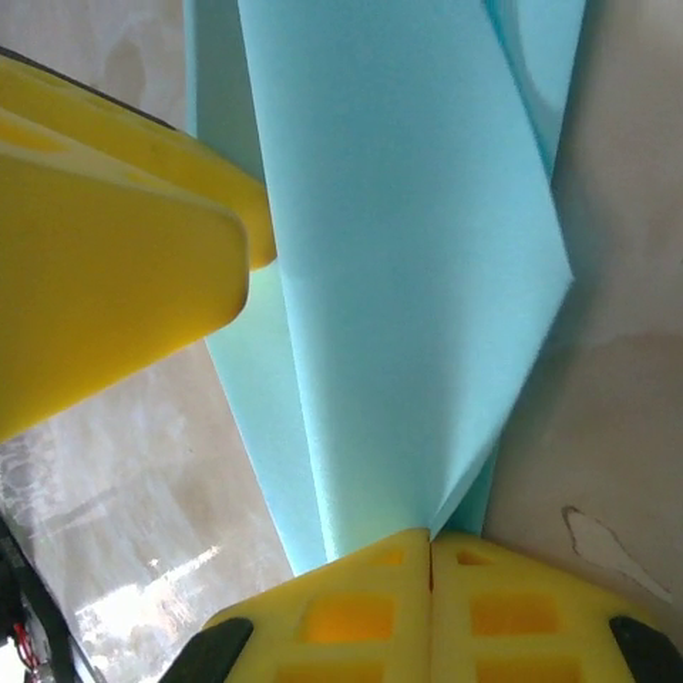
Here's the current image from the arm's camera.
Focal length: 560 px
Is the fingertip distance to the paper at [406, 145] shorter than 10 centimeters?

yes

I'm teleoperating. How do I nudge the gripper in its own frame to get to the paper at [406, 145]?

0.3 centimeters left, 6.4 centimeters up and 1.5 centimeters forward

